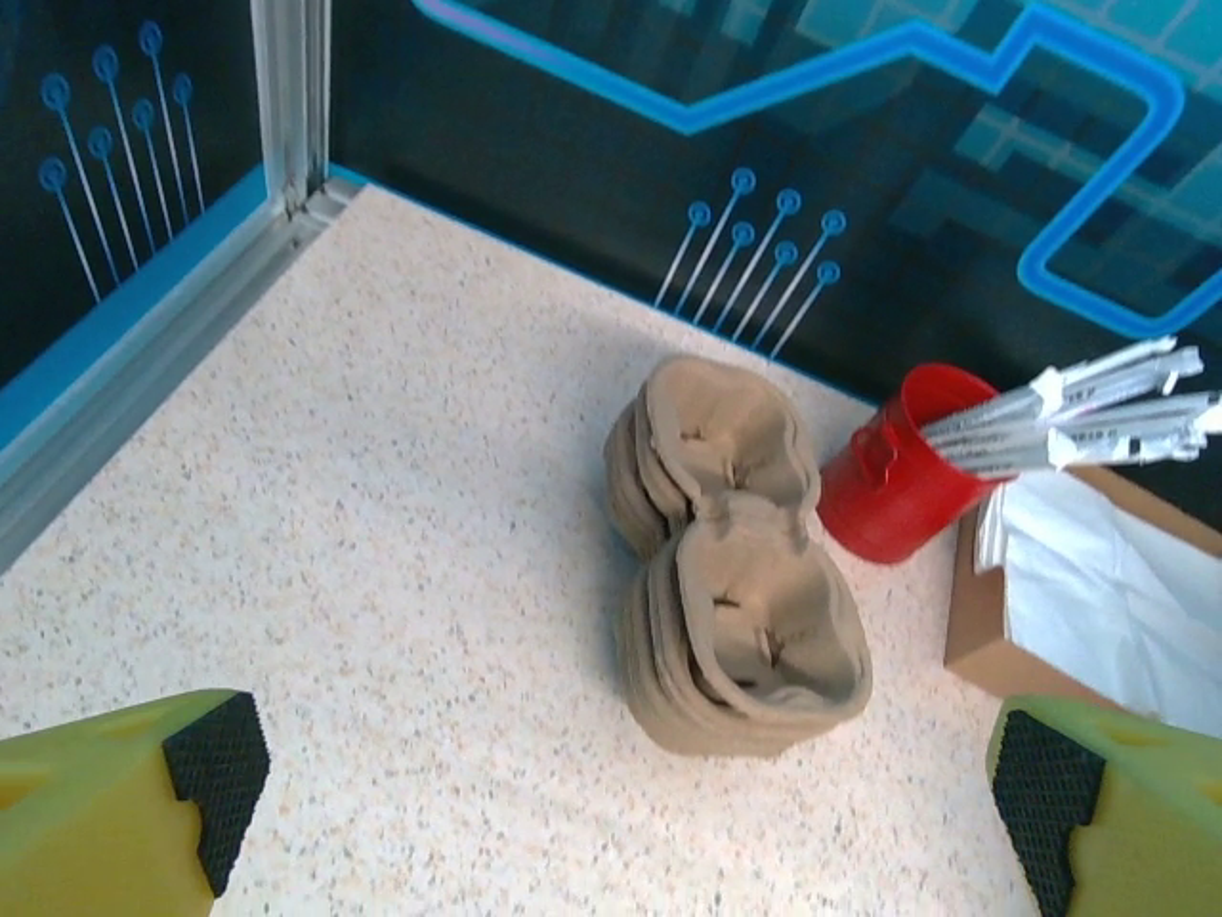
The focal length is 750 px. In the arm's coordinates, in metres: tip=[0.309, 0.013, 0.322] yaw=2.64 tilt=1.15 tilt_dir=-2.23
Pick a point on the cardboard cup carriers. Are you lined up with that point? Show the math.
Cardboard cup carriers: pixel (736, 574)
Where the gripper would land if lowered vertically: below the picture
Offset right in the picture: about 0.141 m
Offset up in the picture: about 0.164 m
Picture right, in the arm's axes = (cos(yaw), sin(yaw)) = (cos(2.64), sin(2.64)) = (-0.877, 0.481)
Picture up, in the arm's axes = (-sin(yaw), cos(yaw)) = (-0.481, -0.877)
Move = offset right * picture right + offset up * picture up = 0.141 * (-0.877, 0.481) + 0.164 * (-0.481, -0.877) = (-0.203, -0.076) m
New position = tip + move = (0.309, 0.013) + (-0.203, -0.076) = (0.106, -0.063) m
Distance to move = sqrt((-0.203)^2 + (-0.076)^2) = 0.217 m
Lined up (within 0.02 m)? 0.217 >= 0.02, so no
